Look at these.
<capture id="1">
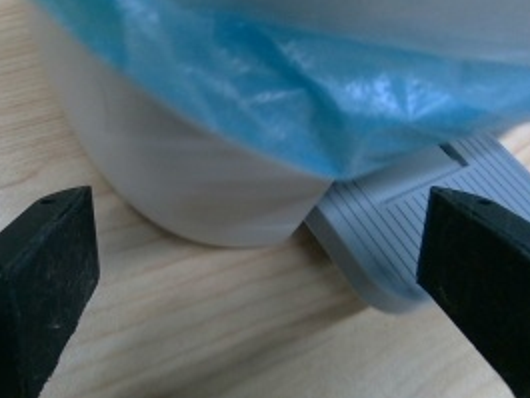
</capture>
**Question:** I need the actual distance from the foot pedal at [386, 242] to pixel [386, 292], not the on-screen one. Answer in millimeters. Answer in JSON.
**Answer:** {"result_mm": 18}

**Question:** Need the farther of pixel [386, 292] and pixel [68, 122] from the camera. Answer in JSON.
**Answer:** {"result": "pixel [68, 122]"}

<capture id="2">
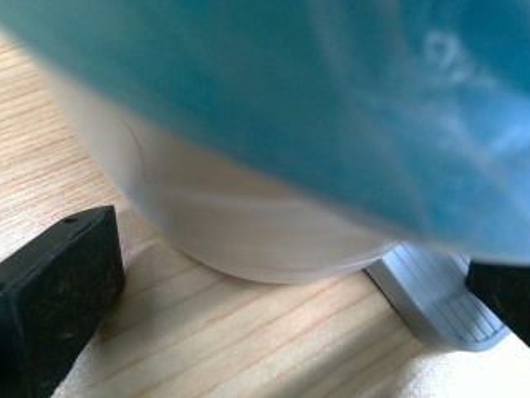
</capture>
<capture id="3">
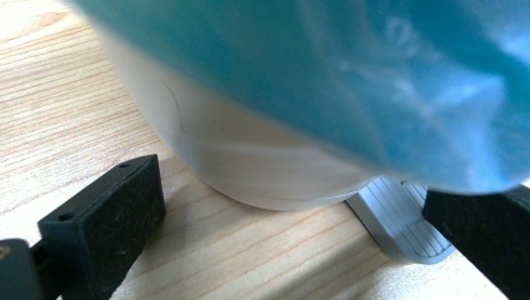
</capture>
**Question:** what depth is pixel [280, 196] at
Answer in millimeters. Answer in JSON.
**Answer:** {"result_mm": 87}

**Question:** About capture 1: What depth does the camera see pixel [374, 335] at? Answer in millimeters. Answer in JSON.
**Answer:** {"result_mm": 132}

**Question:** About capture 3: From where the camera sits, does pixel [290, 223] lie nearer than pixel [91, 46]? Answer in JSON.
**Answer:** {"result": true}

